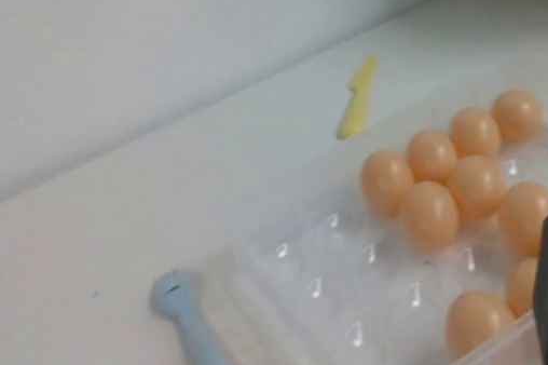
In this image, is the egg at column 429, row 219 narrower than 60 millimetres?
yep
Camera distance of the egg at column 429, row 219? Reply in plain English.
The egg at column 429, row 219 sits about 463 millimetres away.
